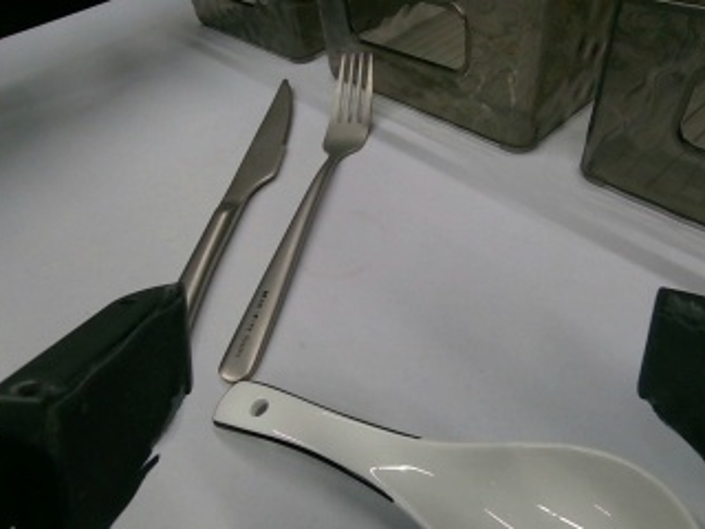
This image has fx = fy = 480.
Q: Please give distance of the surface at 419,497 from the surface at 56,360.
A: 9.2 cm.
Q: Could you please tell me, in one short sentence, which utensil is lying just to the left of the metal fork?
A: A metal knife is lying just to the left of the fork.
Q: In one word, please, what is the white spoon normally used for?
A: Eating
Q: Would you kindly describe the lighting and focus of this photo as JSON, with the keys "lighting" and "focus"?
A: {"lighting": "dim", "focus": "slightly soft"}
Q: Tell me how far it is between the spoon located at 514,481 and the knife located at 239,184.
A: 18.3 cm.
